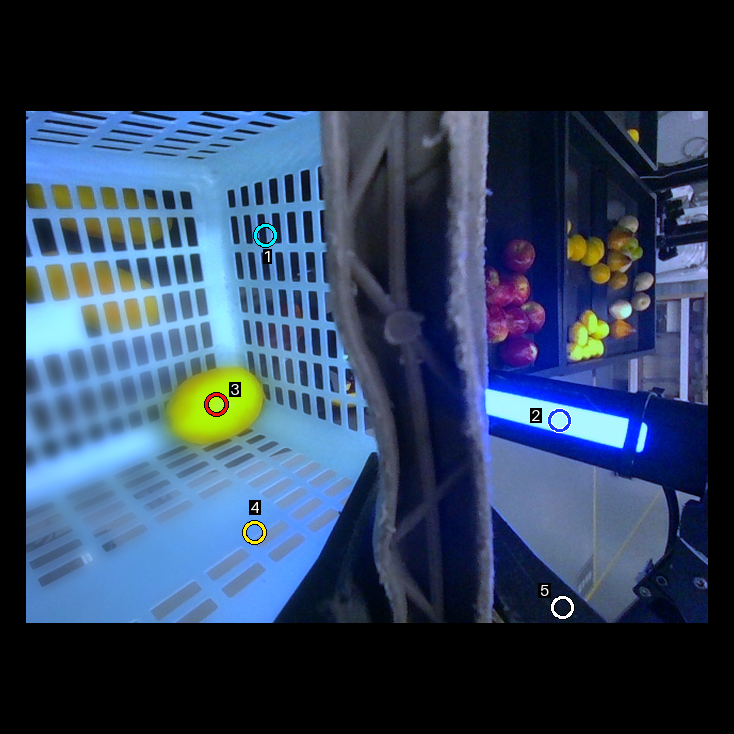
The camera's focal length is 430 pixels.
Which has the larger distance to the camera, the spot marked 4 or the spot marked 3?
The spot marked 3, it's more distant.
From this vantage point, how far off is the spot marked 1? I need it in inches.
Around 12.2 inches.
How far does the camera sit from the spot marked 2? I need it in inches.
The spot marked 2 sits about 11.4 inches away.
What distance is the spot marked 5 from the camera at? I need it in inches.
It's 2.5 inches away.
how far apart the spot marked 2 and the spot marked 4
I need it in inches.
My estimate is 8.3 inches.
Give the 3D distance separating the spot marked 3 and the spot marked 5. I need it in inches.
Straight line: 11.8 inches.
